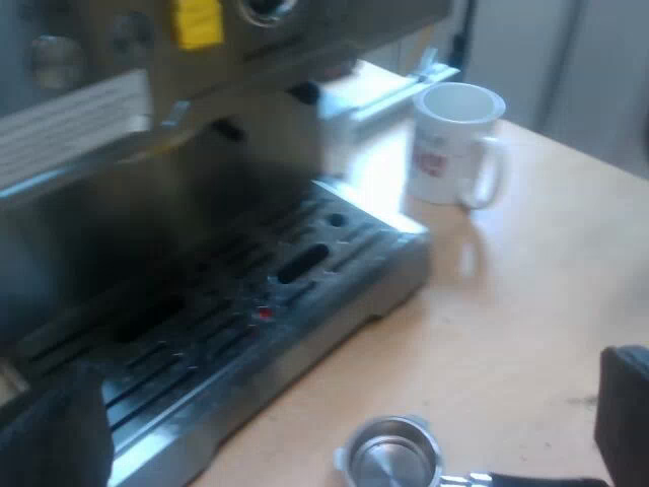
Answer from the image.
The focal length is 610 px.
* **camera-to-point (162, 95) distance:** 25.8 cm
* **farther of the steel espresso machine at (254, 304) and point (616, 39):** point (616, 39)
* **sensor-to-white mug at (454, 144) distance:** 57.1 cm
* **farthest of point (318, 359) and the metal holder at (390, 462):** point (318, 359)
* **far object point (100, 131) vs the table at (527, 304):** the table at (527, 304)
